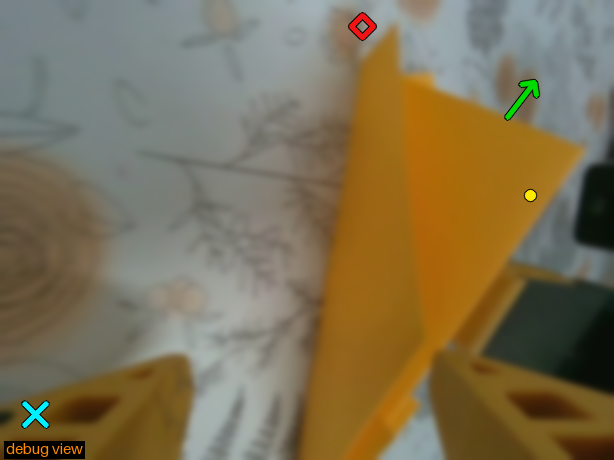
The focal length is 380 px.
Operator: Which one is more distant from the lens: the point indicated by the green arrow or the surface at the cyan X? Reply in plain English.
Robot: That's the point indicated by the green arrow.
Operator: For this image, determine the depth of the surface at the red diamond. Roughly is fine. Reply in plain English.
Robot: That's 13 cm.
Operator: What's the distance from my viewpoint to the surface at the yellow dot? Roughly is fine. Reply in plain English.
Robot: It's 10 cm away.
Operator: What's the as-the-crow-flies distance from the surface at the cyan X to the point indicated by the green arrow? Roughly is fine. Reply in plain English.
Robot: Close to 31 cm.
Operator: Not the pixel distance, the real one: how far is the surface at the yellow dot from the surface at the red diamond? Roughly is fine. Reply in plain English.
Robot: Straight line: 8 cm.
